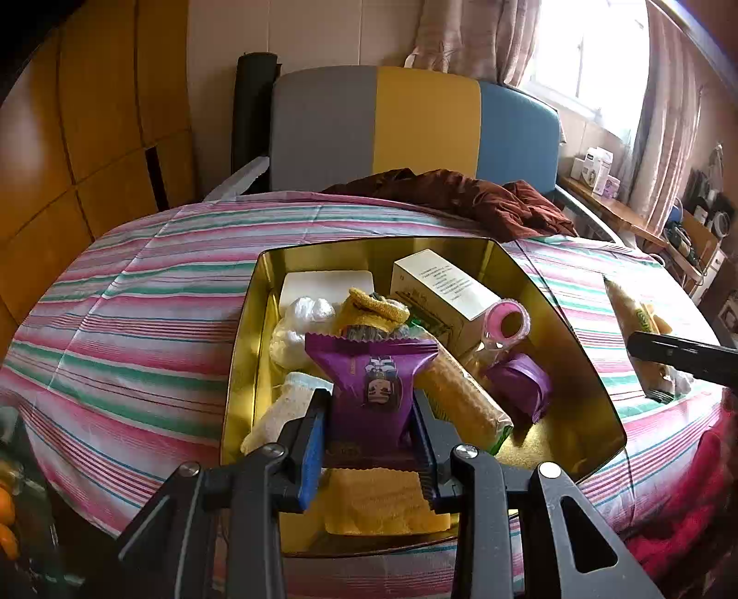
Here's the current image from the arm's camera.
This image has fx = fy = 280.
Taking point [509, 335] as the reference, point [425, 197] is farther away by 27.2cm.
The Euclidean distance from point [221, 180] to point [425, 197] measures 118.2cm.
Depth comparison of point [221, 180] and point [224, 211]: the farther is point [221, 180].
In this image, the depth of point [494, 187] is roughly 43.1cm.
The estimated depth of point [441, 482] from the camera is 6.9cm.
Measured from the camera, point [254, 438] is 15.4cm away.
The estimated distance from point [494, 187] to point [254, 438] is 51.5cm.
